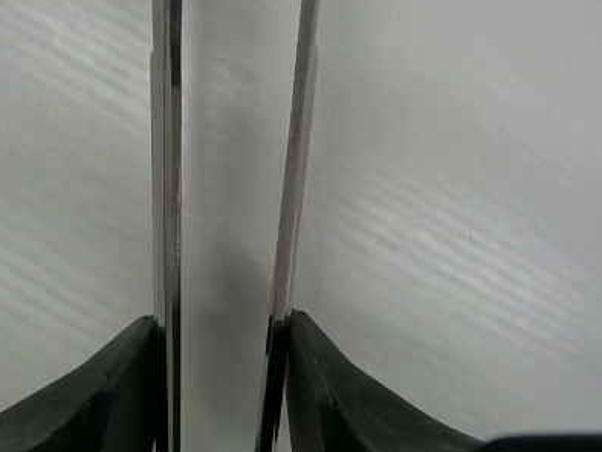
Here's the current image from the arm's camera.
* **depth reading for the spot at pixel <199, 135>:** 0.157 metres
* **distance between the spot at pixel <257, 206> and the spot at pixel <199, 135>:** 0.024 metres
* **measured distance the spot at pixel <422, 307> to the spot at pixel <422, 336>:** 0.008 metres
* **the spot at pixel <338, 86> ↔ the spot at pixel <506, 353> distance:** 0.086 metres
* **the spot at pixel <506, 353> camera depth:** 0.170 metres
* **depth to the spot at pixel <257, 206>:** 0.161 metres
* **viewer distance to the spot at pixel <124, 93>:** 0.155 metres
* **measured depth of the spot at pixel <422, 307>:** 0.167 metres
